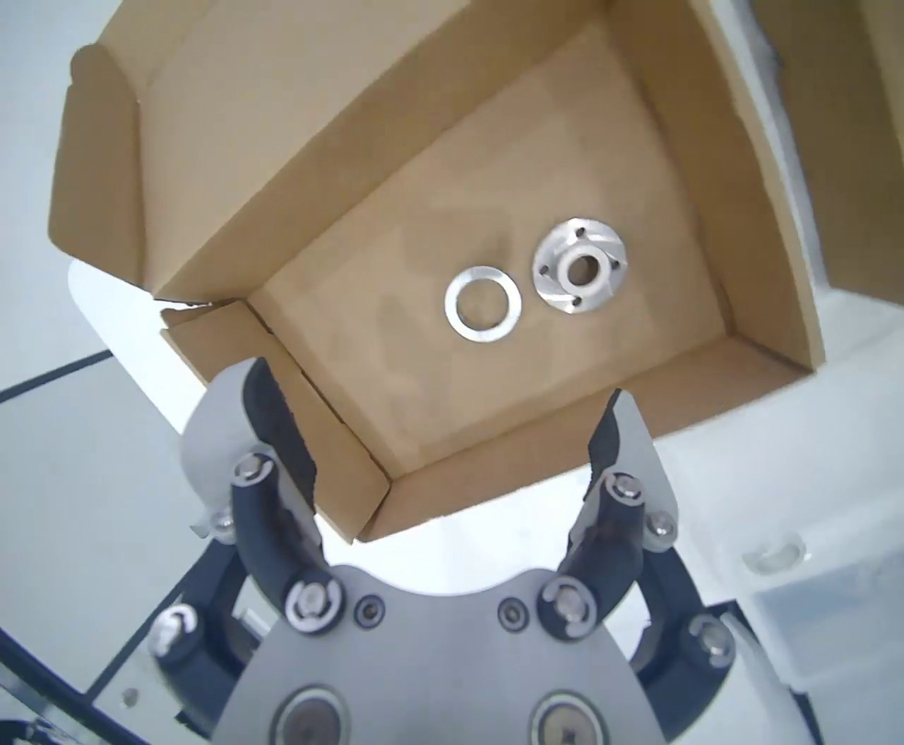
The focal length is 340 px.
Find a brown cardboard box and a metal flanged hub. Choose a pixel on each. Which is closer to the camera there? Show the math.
Brown cardboard box: at (302, 169), depth ≈ 17.0 cm
Metal flanged hub: at (582, 259), depth ≈ 20.4 cm
Compare the depths: 17.0 < 20.4
Closer: brown cardboard box
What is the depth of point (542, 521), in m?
0.307
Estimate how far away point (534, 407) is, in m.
0.258
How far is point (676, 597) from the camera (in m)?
0.071
